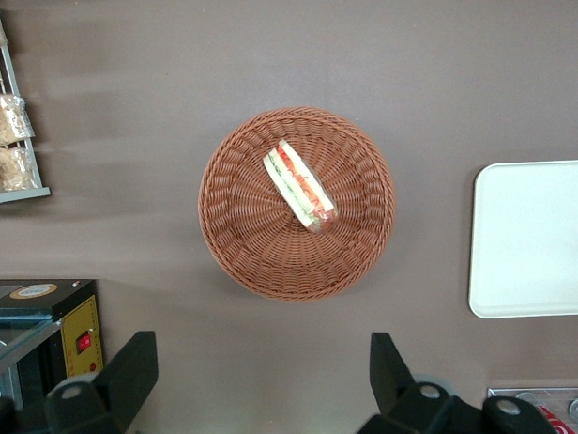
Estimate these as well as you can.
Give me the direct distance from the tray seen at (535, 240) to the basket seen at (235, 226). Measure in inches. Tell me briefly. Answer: roughly 19.7 inches
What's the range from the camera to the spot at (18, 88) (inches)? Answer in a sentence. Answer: It's roughly 22.5 inches from the lens.
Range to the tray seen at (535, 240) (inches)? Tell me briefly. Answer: Roughly 23.7 inches.
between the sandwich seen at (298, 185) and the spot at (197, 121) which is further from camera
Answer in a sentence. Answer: The spot at (197, 121) is further away.
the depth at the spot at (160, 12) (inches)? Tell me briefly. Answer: Somewhere near 21.6 inches.
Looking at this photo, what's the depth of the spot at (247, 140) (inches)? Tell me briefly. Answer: About 21.4 inches.
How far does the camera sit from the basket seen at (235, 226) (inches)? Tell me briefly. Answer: About 23.3 inches.
